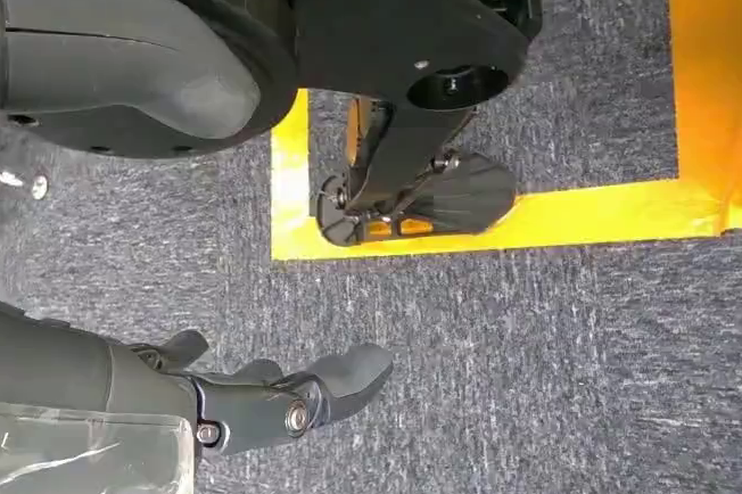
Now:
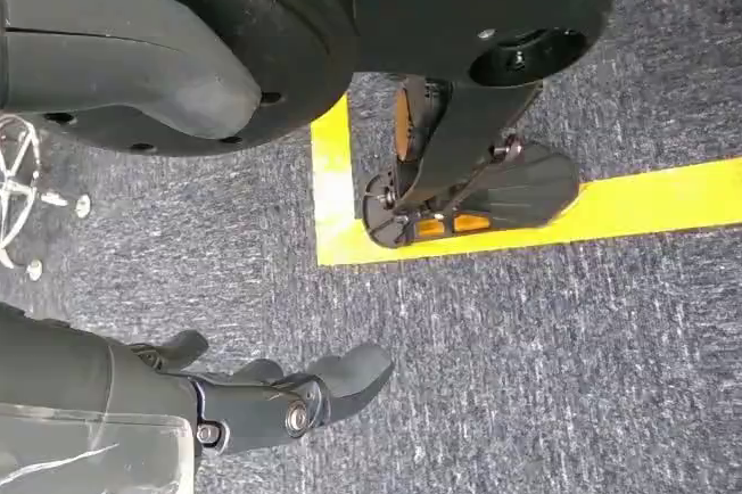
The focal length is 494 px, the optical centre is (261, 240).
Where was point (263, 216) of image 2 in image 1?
[221, 208]
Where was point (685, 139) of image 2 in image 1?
[608, 161]
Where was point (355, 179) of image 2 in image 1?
[311, 178]
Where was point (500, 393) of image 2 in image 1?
[433, 386]
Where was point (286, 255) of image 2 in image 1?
[241, 248]
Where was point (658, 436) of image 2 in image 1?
[567, 428]
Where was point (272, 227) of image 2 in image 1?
[229, 219]
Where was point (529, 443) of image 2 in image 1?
[457, 433]
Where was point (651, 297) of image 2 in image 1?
[570, 303]
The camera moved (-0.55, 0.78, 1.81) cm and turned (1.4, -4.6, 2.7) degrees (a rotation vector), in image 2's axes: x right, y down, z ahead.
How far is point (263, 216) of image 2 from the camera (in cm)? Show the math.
Match in image 1: (221, 208)
Lens distortion: small
Without the rotation = (221, 208) rotated by (-1.4, 4.6, -2.7) degrees = (260, 221)
Disparity in y = 221 - 216 = 5 px, too small to triangulate
Depth by eye ≈ 74.9 cm
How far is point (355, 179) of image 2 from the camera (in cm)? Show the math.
Match in image 1: (311, 178)
Lens distortion: small
Without the rotation = (311, 178) rotated by (-1.4, 4.6, -2.7) degrees = (349, 186)
Disparity in y = 186 - 179 = 7 px, too small to triangulate
Depth by eye ≈ 66.6 cm
